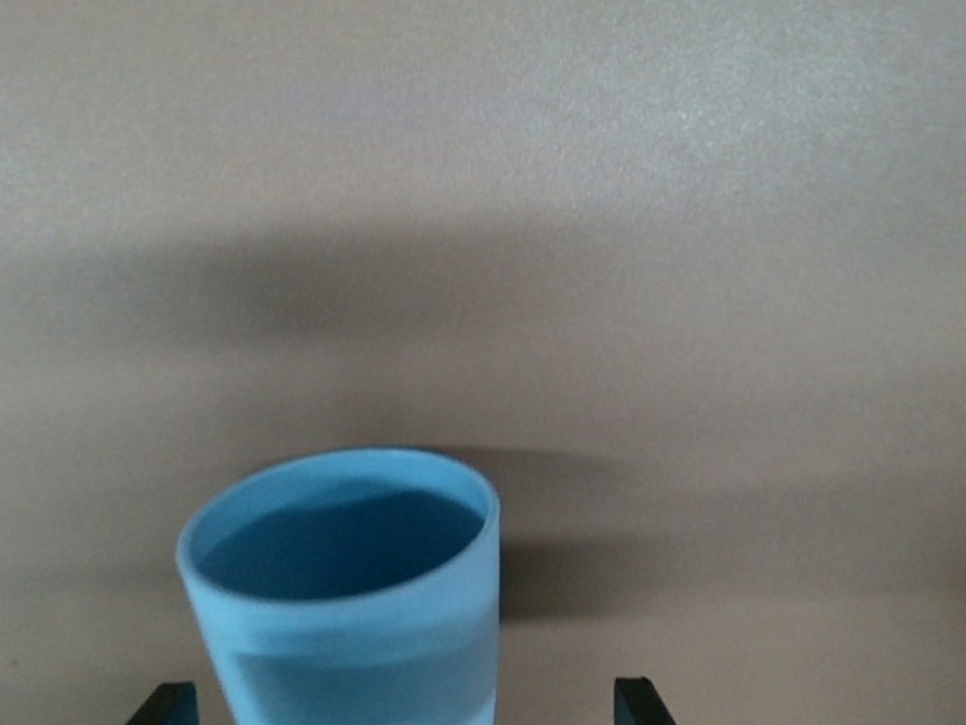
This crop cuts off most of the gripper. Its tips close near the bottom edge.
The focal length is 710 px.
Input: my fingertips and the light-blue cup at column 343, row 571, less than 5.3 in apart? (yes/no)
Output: yes
